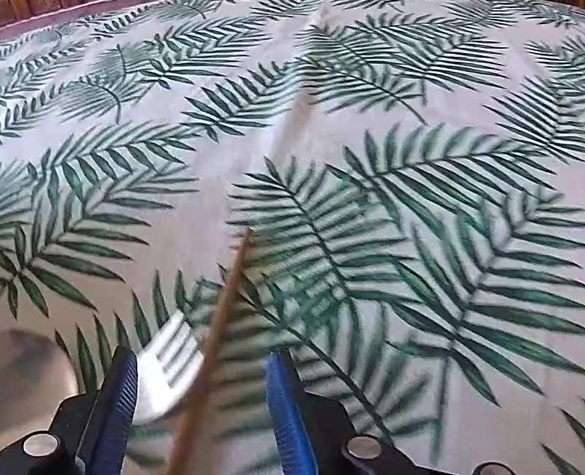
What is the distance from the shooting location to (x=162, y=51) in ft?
1.23

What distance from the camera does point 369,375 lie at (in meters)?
0.15

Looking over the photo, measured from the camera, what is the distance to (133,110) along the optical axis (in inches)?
11.71

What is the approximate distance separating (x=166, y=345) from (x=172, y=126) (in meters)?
0.16

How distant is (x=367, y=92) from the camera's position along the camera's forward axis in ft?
0.91

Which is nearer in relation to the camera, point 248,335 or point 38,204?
point 248,335

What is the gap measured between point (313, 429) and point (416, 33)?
35.1cm

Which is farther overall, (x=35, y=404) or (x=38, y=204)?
(x=38, y=204)

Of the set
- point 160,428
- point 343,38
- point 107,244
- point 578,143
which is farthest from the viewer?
point 343,38

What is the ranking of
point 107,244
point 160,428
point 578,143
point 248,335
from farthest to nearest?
point 578,143 → point 107,244 → point 248,335 → point 160,428

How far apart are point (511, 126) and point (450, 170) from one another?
6.7 cm

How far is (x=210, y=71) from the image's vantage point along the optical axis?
32.3cm

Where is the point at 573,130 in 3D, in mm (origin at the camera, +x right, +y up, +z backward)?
(180, 66, -235)

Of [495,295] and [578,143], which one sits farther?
[578,143]

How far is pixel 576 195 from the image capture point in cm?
19.9

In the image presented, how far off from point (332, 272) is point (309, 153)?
0.269 ft

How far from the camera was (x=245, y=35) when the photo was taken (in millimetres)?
373

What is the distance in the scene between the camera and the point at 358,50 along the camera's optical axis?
0.33 metres

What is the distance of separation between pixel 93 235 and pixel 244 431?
0.13 m

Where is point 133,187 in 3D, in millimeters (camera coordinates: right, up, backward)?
(-85, 28, -229)

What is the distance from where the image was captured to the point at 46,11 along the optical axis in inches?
45.66

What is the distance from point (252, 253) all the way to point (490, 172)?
0.426 ft

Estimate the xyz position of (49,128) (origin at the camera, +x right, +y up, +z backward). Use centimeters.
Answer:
(-18.4, 8.7, -30.1)
